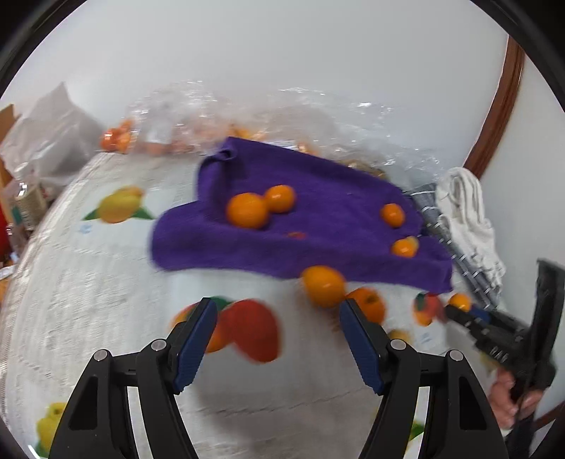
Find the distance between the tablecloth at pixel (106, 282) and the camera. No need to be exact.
roughly 134 millimetres
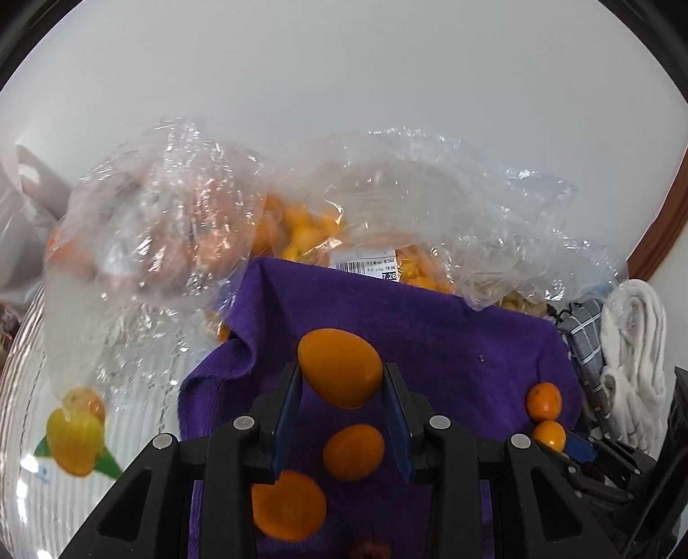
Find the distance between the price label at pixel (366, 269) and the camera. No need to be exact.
roughly 221 millimetres
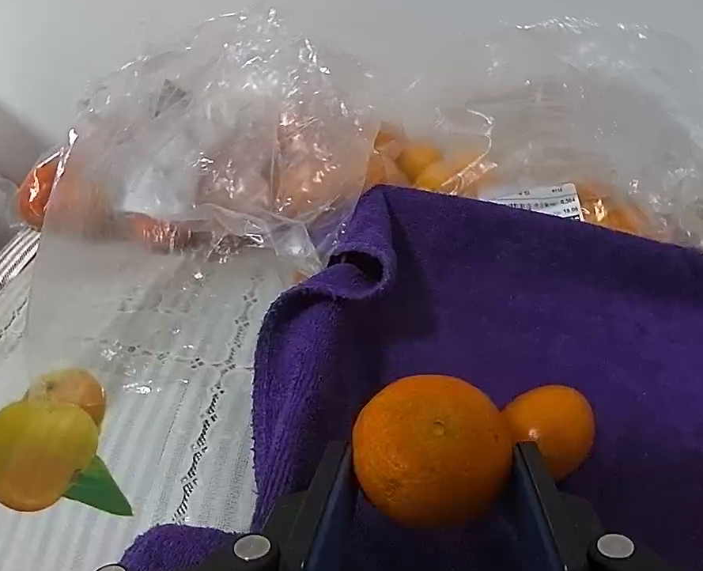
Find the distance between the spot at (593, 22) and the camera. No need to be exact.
roughly 259 millimetres
